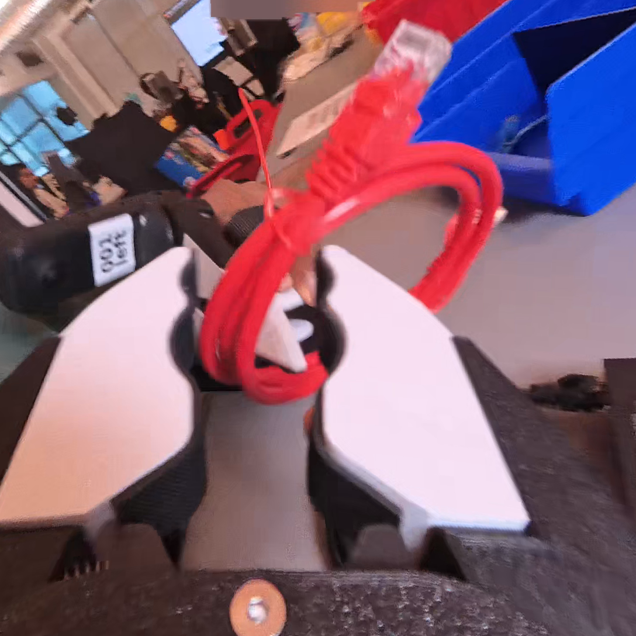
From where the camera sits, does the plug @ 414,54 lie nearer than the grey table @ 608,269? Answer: yes
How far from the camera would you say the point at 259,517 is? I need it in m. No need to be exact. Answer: 0.30
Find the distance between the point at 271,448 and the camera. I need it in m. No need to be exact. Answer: 0.34
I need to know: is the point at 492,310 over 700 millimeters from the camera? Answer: no
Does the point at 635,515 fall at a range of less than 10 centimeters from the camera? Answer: no
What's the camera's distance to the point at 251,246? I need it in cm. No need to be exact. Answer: 13
